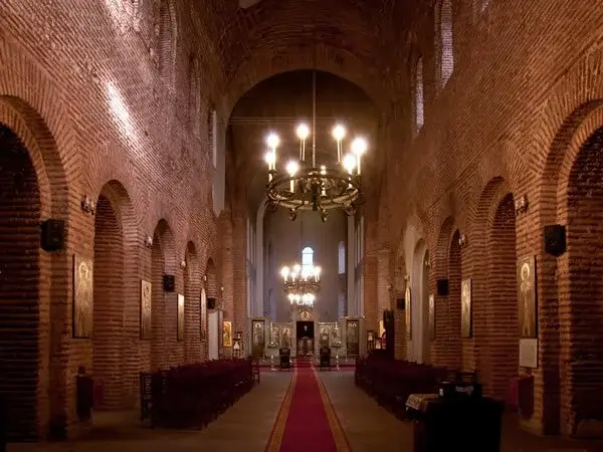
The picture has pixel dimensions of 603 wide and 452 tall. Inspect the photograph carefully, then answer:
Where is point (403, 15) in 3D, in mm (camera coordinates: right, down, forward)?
(2649, -5467, 22016)

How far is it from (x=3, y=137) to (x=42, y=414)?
3214 mm

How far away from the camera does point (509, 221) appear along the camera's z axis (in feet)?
46.1

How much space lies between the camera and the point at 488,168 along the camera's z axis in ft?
43.7

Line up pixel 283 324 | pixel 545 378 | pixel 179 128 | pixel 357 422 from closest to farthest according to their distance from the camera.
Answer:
pixel 545 378
pixel 357 422
pixel 179 128
pixel 283 324

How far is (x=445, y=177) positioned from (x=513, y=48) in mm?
5535

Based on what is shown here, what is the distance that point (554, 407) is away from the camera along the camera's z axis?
10391mm

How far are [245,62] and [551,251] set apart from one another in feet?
57.3

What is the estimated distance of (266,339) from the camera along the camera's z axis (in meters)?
40.3

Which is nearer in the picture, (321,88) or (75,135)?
(75,135)

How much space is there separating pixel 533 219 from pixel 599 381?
7.21 feet

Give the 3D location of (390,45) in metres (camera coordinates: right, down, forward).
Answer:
(2.56, -5.19, 24.41)

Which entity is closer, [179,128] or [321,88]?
[179,128]

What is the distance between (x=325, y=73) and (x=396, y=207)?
21.2 ft

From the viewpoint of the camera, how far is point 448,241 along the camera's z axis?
59.3ft

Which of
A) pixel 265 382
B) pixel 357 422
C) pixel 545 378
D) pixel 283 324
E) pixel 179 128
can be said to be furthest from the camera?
pixel 283 324

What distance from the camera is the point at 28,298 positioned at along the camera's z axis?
9.86 m

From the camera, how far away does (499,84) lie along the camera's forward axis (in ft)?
41.6

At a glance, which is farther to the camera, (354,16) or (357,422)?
(354,16)

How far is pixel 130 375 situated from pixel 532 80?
7.93m

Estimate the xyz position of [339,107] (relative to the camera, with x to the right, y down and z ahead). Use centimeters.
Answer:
(142, -446, 3203)

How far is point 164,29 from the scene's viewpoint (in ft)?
57.2

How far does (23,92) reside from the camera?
8789 millimetres
